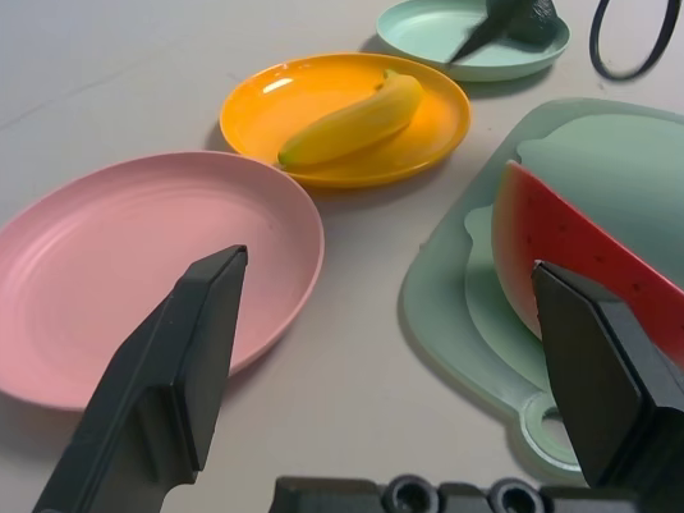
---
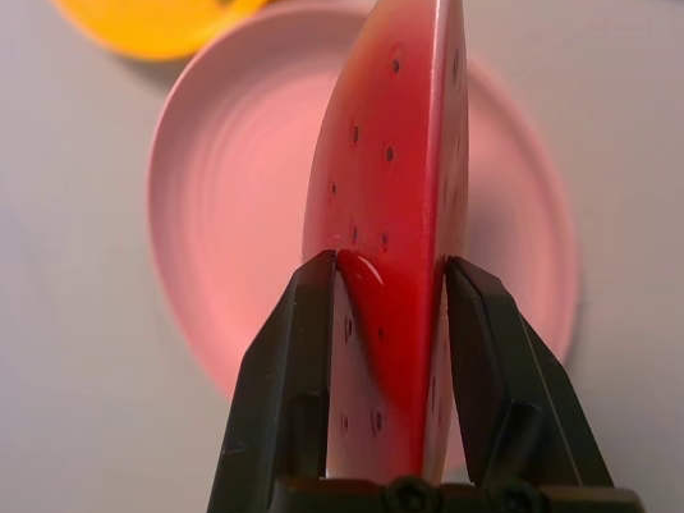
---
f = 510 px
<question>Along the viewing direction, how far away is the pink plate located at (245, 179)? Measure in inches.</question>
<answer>9.1</answer>
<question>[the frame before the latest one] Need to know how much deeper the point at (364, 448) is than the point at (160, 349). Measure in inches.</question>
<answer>5.6</answer>
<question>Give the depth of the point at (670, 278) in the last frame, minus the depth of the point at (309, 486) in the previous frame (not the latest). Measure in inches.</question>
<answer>3.7</answer>
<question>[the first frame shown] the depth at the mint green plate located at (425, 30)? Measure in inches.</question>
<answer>21.1</answer>
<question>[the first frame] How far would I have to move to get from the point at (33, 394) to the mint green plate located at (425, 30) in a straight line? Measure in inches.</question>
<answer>19.3</answer>
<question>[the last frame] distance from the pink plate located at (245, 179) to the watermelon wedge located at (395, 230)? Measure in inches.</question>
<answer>5.7</answer>
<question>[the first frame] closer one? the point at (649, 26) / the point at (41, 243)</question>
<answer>point at (41, 243)</answer>
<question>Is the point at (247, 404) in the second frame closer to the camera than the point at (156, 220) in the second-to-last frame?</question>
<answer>yes</answer>
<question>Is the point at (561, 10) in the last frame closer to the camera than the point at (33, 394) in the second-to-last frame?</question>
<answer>yes</answer>
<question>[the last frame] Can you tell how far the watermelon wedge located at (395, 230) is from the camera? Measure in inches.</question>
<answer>4.0</answer>
